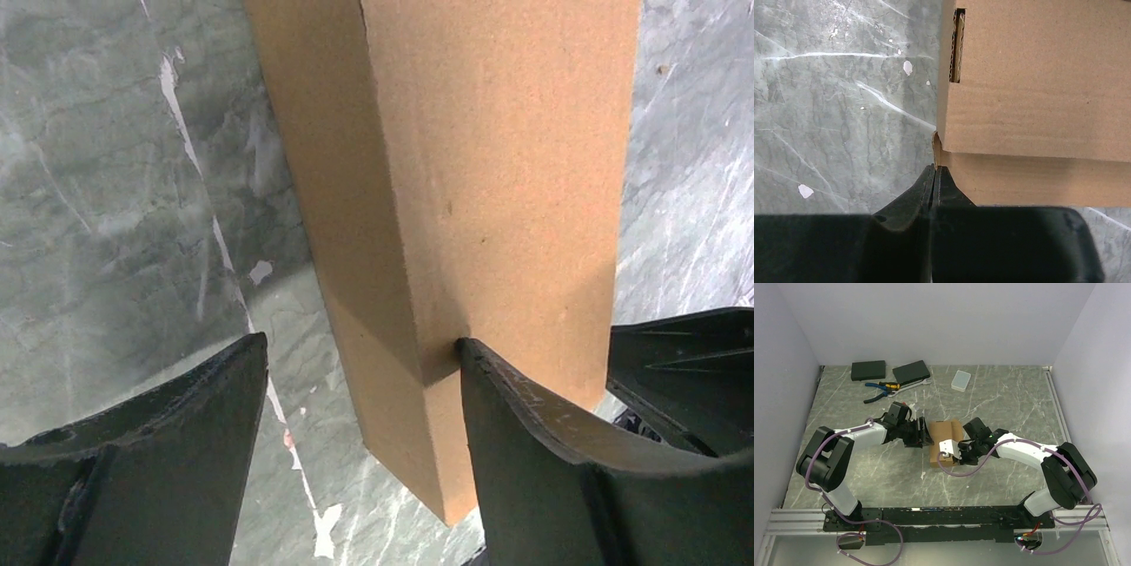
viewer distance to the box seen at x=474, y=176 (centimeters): 13
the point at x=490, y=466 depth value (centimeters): 11
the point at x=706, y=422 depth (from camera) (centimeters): 20
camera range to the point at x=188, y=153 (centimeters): 13
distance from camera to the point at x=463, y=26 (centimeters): 11
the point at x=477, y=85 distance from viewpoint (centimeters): 12
